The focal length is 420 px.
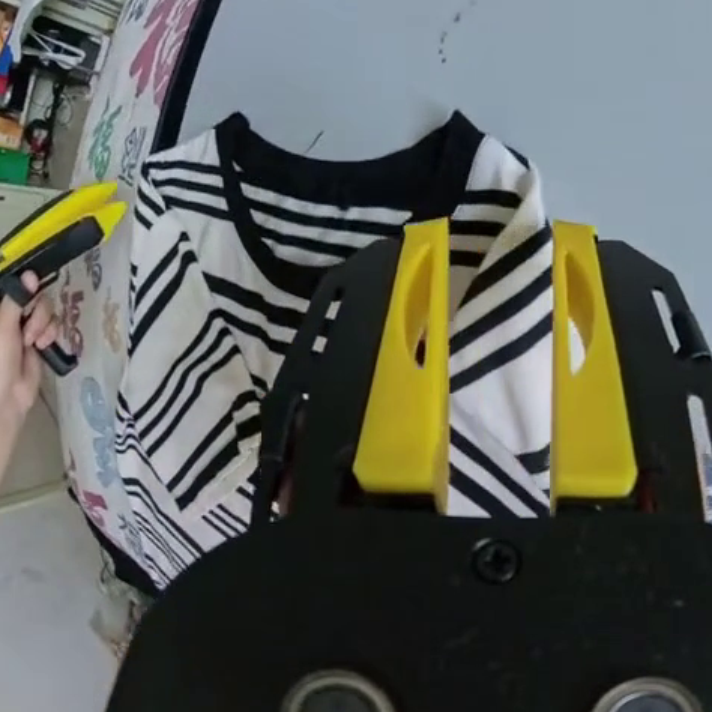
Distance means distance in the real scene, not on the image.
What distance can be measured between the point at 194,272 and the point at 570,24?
1.371 ft

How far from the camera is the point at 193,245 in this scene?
44.4 centimetres

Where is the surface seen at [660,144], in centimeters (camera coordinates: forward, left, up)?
(18.3, -17.5, 12.0)

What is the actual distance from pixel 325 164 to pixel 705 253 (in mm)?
287

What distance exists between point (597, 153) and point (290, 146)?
257mm

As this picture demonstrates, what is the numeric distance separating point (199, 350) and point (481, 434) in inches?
12.36

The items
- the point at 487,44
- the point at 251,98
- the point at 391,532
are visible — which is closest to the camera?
the point at 391,532

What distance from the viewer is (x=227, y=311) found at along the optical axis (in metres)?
0.421

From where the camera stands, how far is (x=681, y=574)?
0.137 feet

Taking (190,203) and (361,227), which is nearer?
(361,227)

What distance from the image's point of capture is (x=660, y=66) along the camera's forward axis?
169 millimetres

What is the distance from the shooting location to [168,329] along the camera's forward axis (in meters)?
0.496

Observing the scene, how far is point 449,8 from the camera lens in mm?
242

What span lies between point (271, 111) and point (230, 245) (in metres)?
0.130

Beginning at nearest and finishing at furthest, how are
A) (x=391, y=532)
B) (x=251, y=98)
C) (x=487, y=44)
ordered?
(x=391, y=532) < (x=487, y=44) < (x=251, y=98)

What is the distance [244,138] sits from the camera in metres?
0.374

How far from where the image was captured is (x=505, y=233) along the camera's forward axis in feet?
0.770

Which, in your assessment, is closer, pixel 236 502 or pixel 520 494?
pixel 520 494

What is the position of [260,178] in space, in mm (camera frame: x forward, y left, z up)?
(369, 93, 153)

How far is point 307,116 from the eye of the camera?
333 millimetres

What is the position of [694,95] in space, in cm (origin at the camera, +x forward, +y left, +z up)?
(16.2, -19.5, 15.0)

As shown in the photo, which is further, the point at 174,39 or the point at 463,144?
the point at 174,39

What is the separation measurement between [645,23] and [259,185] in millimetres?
341
